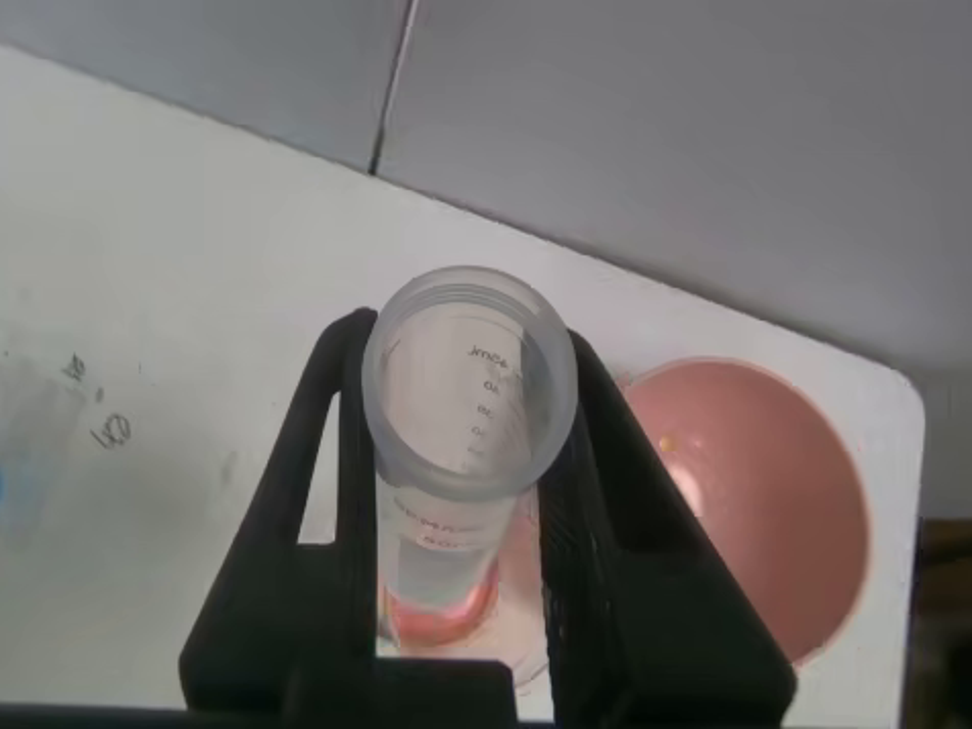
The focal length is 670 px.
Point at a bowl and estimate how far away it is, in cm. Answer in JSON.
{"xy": [742, 435], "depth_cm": 36.1}
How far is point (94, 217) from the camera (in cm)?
37.1
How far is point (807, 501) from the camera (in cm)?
34.5
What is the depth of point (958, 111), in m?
0.241
